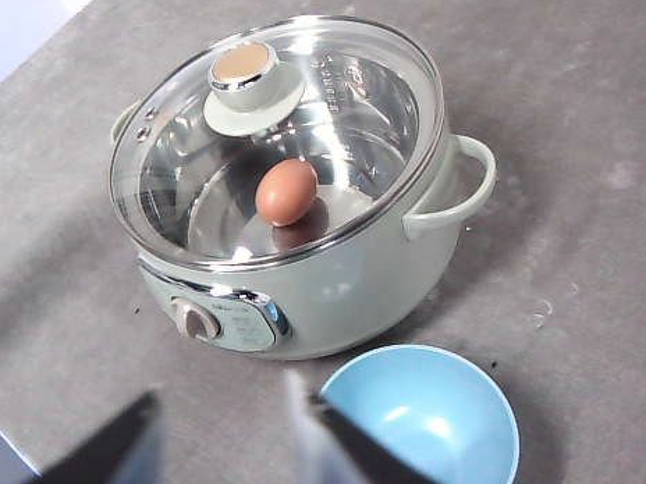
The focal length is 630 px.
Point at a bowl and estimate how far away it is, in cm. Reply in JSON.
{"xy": [419, 423], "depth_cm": 41.5}
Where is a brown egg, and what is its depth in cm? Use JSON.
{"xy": [287, 189], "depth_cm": 47.1}
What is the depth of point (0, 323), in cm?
61.9
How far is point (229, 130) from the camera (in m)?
0.410
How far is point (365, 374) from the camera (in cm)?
41.1
